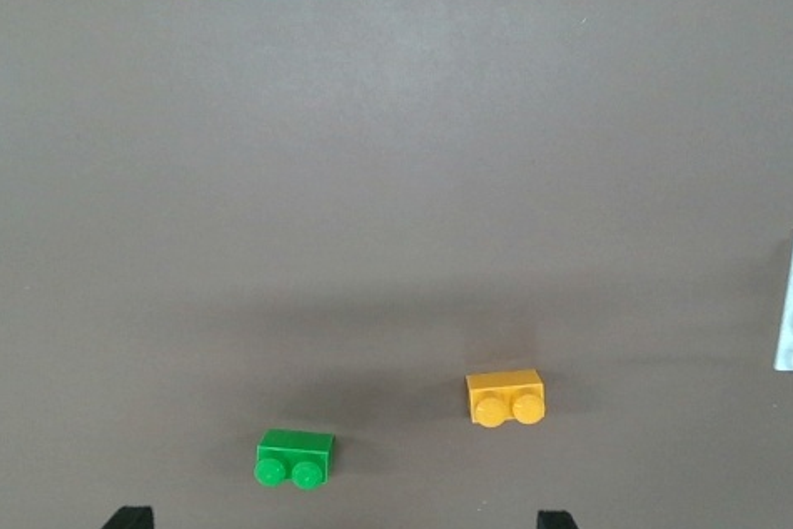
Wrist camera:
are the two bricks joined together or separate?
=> Separate
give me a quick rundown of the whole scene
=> Two small toy bricks, one green and one yellow, sit on a plain grey-brown surface, with the green one further left and nearer the bottom of the frame. A pale, light-coloured object is cut off at the right edge. Two dark tips, likely the gripper's, show at the bottom, and most of the surface is empty.
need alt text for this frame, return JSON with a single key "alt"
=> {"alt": "Green and yellow toy bricks lying apart on a plain grey-brown surface, with dark gripper tips at the bottom edge"}
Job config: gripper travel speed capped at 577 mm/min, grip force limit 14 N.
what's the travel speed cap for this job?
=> 577 mm/min
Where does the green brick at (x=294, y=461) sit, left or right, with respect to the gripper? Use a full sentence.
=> Relative to my fingers, the green brick at (x=294, y=461) is on my left.
